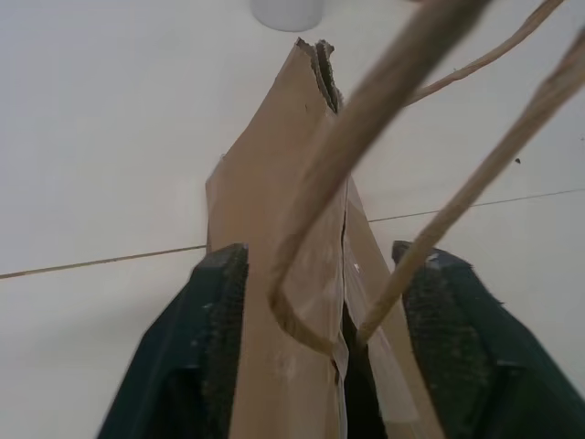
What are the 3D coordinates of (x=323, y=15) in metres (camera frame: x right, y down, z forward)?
(0.030, -0.231, 0.412)

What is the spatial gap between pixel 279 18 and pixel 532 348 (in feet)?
1.341

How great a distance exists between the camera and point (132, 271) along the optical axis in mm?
238

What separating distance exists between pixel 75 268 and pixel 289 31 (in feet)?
1.045

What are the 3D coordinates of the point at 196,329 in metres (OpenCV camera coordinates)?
(-0.018, 0.020, 0.065)

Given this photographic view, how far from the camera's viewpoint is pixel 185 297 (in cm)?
7.3

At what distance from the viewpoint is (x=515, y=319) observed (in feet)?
0.227

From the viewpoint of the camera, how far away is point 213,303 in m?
0.071

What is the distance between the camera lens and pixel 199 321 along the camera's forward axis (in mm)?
67

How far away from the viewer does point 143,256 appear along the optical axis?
0.799 feet

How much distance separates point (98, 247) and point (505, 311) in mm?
246

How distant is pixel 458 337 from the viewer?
70 mm

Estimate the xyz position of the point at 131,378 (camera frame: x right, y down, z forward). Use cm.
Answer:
(-2.8, 2.7, 6.1)

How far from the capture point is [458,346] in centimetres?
7.0

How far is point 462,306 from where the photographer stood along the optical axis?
0.070 metres

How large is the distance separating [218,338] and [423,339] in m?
0.048

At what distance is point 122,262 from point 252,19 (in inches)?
12.31
